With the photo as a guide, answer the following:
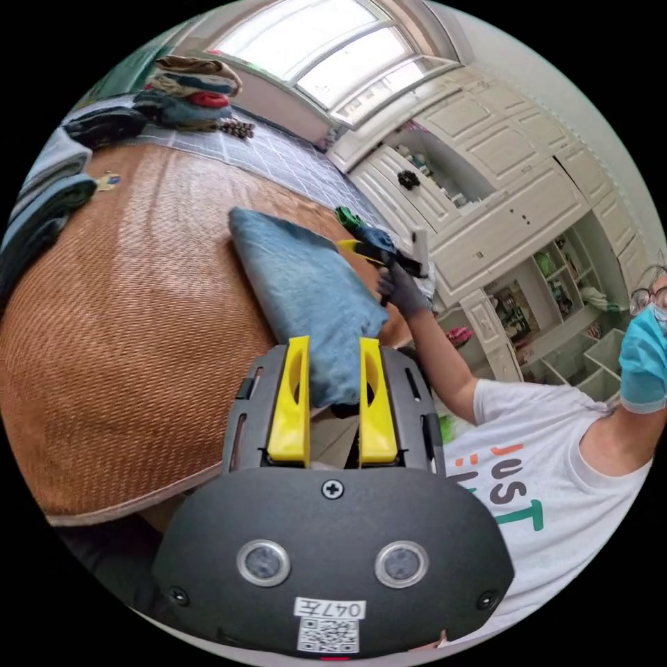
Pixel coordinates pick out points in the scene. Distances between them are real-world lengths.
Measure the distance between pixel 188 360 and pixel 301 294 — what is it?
0.575 ft

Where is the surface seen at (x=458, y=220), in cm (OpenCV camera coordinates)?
(97.4, -92.4, 119.0)

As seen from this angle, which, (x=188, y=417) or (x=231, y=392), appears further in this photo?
(x=231, y=392)

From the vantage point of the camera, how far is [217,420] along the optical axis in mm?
172

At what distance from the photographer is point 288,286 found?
0.269 m

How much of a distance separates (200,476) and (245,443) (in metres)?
0.163

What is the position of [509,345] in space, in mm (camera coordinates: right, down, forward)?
(1365, 59, 1165)

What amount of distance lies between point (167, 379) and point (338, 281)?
333 millimetres

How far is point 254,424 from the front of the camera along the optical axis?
0.069 m

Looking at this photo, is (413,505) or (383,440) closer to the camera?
(413,505)

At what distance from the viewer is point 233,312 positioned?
0.234 m

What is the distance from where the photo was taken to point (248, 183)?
1.380ft

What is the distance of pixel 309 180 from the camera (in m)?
0.868

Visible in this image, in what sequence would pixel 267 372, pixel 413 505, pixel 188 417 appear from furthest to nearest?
1. pixel 188 417
2. pixel 267 372
3. pixel 413 505

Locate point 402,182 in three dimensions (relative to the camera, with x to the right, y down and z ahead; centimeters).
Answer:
(58.9, -135.5, 132.3)

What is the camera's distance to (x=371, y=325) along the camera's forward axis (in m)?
0.396

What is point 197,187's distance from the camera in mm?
273

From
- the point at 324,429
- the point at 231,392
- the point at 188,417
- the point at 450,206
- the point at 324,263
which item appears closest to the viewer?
the point at 188,417

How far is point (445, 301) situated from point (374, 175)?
1.365 meters

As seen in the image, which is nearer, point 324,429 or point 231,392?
point 231,392

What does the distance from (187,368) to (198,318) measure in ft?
0.200

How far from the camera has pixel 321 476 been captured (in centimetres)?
4.9

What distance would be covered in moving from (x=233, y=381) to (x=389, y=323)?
1.735 ft
